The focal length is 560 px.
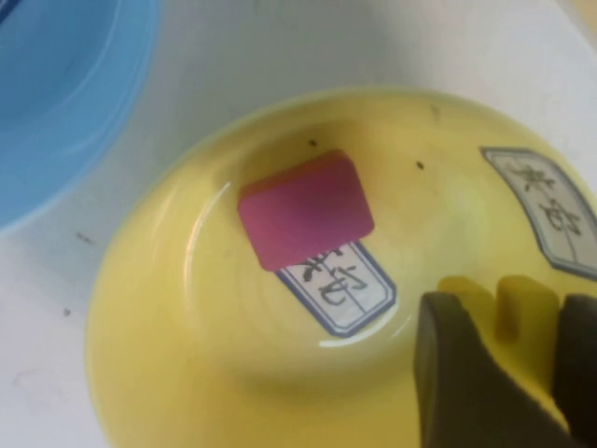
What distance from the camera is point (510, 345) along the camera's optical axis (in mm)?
117

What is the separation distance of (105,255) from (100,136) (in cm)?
3.4

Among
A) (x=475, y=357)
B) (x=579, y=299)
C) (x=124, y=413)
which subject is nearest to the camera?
(x=475, y=357)

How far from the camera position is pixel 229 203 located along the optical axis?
0.511 feet

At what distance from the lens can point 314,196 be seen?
145 mm

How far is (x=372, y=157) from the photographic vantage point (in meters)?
0.154

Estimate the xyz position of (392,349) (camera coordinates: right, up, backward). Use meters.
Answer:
(0.032, -0.037, -0.176)

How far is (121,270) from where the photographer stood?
0.414 ft

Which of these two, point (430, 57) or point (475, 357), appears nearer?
point (475, 357)

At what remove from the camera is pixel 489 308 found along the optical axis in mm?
120

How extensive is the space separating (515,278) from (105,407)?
93 millimetres

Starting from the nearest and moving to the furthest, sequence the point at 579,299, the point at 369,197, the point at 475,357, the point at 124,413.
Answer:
1. the point at 475,357
2. the point at 579,299
3. the point at 124,413
4. the point at 369,197

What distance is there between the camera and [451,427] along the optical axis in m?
0.067

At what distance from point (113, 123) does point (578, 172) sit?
0.431ft

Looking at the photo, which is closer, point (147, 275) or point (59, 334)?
point (147, 275)

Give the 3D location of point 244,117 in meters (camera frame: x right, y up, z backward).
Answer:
(-0.012, 0.031, -0.152)

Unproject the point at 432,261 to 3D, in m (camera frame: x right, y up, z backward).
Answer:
(0.042, -0.009, -0.166)

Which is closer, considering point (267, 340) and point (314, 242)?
point (314, 242)

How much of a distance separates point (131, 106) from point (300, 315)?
7.7 centimetres

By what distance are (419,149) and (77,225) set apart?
0.097m

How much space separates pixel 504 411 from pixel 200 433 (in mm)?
104

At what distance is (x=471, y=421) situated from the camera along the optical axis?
0.069 meters

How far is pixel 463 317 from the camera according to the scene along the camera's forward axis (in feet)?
0.334
